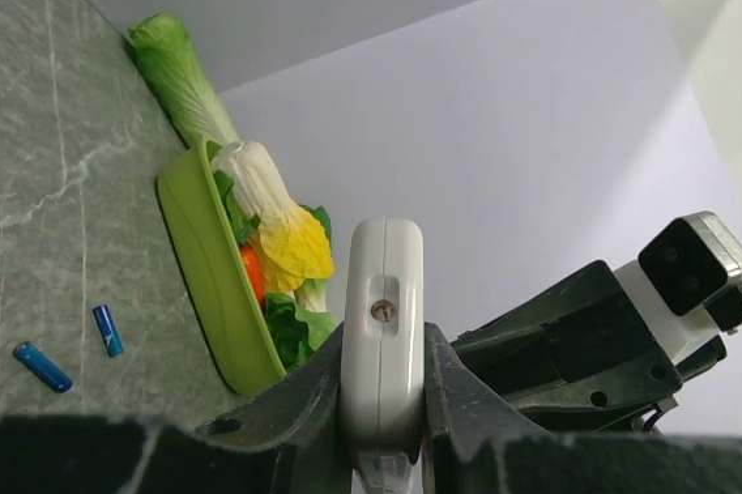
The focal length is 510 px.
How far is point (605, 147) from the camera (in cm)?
89.4
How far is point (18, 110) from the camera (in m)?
0.42
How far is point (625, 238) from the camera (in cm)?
87.4
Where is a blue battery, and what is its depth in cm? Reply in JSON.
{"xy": [102, 312], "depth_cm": 42.2}
